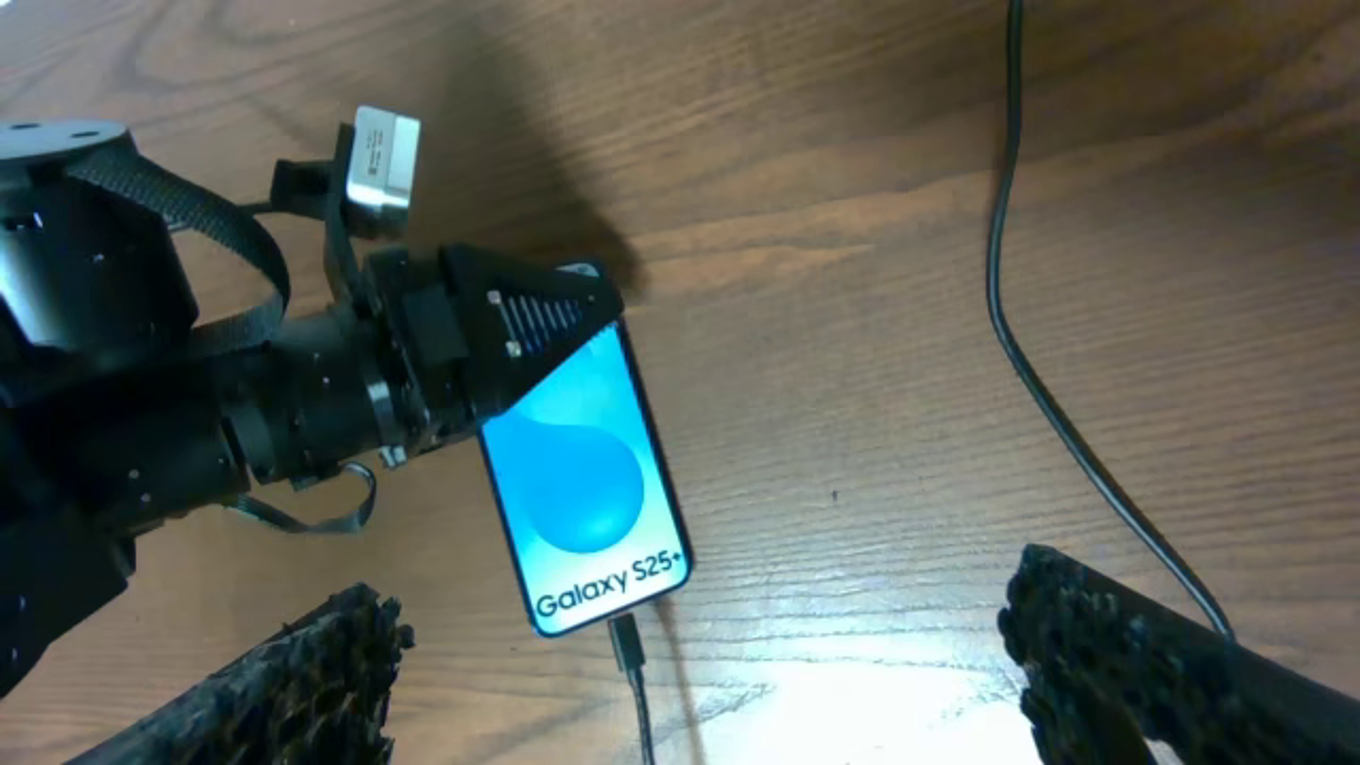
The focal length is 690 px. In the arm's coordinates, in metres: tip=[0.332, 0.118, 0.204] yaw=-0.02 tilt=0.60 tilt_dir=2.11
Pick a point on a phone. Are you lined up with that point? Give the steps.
Phone: pixel (598, 538)
Where the gripper would land if lowered straight down: (847, 495)
Gap right in the picture ≈ -0.115 m
Gap up in the picture ≈ -0.024 m
Picture right, in the arm's axes = (cos(yaw), sin(yaw)) = (cos(-0.02), sin(-0.02)) = (1.000, -0.020)
Picture up, in the arm's axes = (-sin(yaw), cos(yaw)) = (0.020, 1.000)
Move = gap right × picture right + gap up × picture up = -0.115 × (1.000, -0.020) + (-0.024) × (0.020, 1.000) = (-0.115, -0.022) m
Goal = tip + move = (0.332, 0.118) + (-0.115, -0.022) = (0.217, 0.096) m
Length of the move = √((-0.115)² + (-0.022)²) = 0.117 m
Lined up (within 0.02 m)? 0.117 ≥ 0.02, so no
